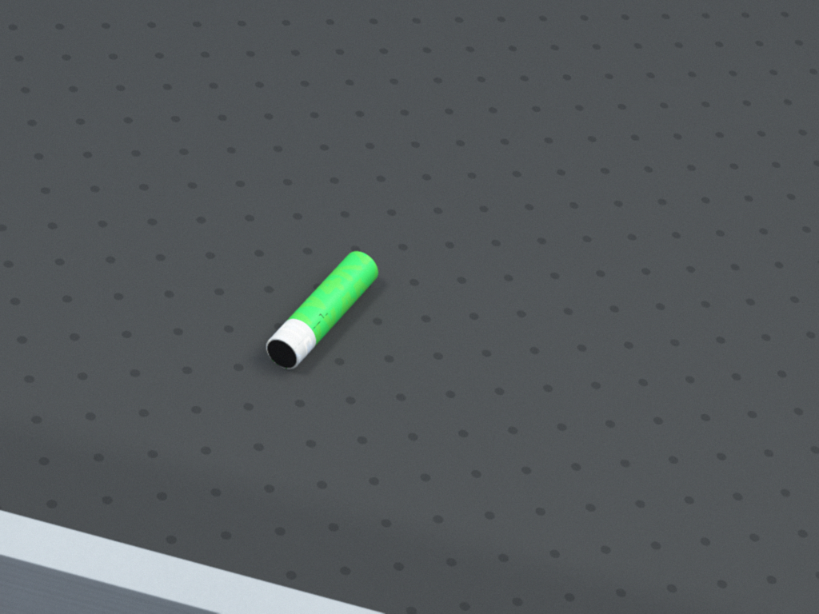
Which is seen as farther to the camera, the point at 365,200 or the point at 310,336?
the point at 365,200

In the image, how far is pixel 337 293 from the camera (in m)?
0.71

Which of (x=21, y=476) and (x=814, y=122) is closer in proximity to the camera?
(x=21, y=476)

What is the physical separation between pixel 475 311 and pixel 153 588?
370mm

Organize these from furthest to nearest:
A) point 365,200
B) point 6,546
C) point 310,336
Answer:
point 365,200 → point 310,336 → point 6,546

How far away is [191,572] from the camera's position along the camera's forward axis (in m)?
0.37

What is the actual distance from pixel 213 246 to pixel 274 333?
0.04m

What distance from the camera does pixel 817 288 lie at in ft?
2.49

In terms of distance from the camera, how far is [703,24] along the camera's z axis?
839 mm

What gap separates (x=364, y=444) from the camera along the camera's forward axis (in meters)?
0.68

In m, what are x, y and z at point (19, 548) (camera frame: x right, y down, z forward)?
(-0.056, 0.035, 0.364)

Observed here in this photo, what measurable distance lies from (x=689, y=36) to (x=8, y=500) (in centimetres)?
30.1

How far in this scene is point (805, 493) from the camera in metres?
0.70

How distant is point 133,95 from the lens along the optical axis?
2.508 ft

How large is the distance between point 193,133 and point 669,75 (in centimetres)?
16.1

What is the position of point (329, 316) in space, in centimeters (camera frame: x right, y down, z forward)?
(-2.2, 0.3, 70.3)

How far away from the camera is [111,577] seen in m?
0.36
